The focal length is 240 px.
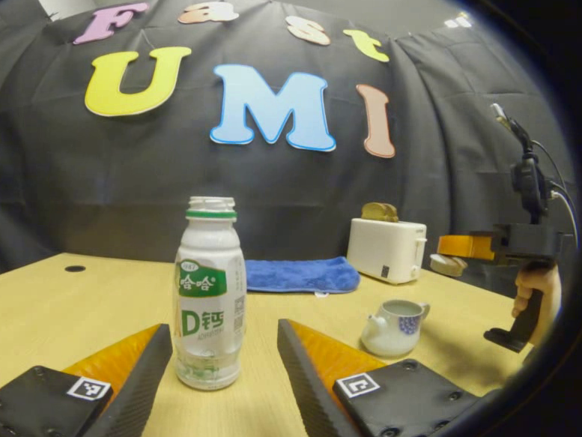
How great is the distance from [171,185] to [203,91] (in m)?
0.354

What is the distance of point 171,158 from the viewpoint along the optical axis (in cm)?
59.0

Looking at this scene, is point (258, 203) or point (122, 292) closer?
point (122, 292)

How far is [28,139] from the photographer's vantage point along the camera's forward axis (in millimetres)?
396

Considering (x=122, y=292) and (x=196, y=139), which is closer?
(x=122, y=292)

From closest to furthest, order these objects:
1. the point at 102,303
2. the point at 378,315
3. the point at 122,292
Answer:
1. the point at 378,315
2. the point at 102,303
3. the point at 122,292

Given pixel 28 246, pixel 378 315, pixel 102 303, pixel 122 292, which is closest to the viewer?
pixel 378 315

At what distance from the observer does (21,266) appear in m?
0.404

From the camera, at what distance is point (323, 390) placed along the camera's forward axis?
75 mm

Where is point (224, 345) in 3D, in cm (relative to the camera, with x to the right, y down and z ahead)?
(-4.7, 11.9, 16.7)

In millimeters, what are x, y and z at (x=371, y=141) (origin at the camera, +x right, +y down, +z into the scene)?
(309, -307, 802)

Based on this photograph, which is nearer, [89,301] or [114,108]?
[89,301]

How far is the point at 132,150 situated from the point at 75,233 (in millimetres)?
349

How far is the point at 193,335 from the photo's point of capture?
15.7 cm

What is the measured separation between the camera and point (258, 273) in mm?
488

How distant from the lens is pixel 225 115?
0.632m

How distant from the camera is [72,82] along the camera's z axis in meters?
0.444

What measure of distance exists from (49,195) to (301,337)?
82.7cm

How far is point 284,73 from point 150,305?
857mm

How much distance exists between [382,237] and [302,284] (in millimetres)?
287

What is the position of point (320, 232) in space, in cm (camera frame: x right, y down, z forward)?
(9.3, 4.9, 74.6)

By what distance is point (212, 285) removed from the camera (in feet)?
0.521

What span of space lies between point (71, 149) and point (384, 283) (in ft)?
3.354
